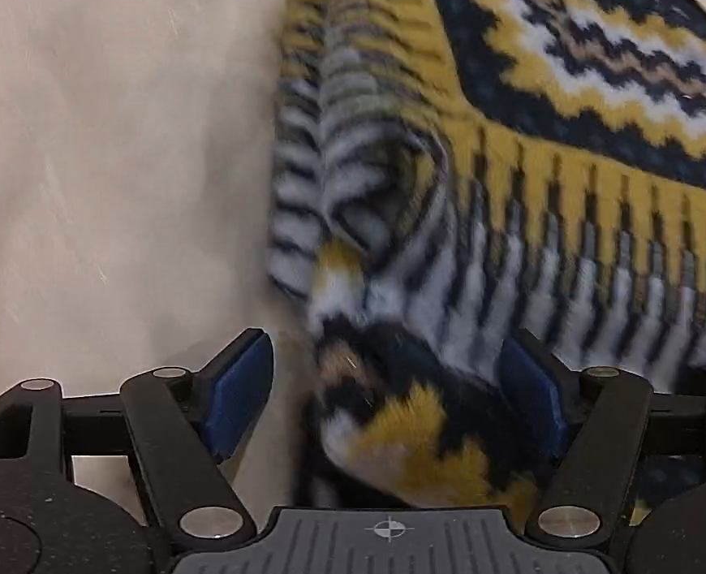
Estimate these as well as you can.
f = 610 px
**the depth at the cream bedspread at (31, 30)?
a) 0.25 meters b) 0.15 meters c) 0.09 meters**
b)

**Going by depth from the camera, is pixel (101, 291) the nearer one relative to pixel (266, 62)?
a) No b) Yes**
b)

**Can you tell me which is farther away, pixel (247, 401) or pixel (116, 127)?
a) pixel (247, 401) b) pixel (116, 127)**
b)

